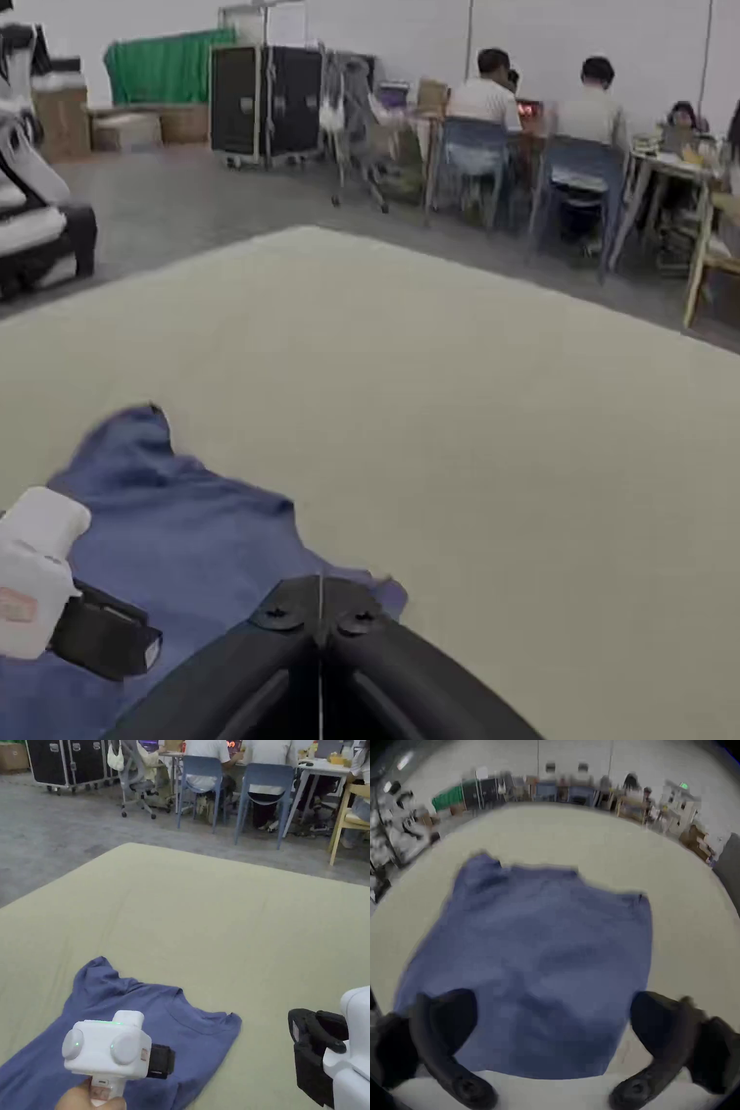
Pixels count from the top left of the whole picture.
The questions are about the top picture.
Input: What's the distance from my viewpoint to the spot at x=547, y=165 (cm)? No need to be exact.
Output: 289 centimetres
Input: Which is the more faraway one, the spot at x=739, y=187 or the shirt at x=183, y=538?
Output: the spot at x=739, y=187
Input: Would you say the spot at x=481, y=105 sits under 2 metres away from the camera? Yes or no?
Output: no
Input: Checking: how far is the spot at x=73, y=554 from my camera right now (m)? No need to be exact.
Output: 0.51 metres
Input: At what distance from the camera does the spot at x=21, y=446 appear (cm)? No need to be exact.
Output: 65 centimetres
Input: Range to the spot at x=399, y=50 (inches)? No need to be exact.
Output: 234 inches
